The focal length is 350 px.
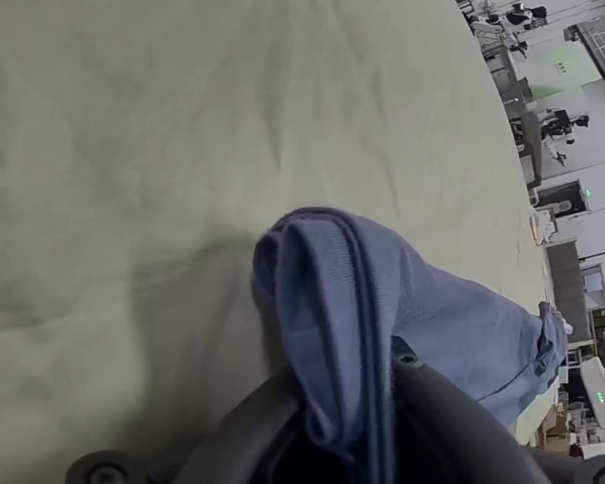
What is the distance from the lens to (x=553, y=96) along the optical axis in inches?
163.97

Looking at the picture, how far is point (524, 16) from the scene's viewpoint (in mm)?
3503

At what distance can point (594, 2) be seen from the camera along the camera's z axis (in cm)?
412.0

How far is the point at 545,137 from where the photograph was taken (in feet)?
12.607

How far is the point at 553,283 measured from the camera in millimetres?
3161

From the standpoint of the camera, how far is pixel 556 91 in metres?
4.089

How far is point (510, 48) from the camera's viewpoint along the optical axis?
4.320 m

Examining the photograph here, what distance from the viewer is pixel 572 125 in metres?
3.501

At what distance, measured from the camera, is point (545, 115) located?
12.487 ft

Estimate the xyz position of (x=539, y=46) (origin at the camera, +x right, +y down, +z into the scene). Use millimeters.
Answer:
(4938, -4073, 5320)
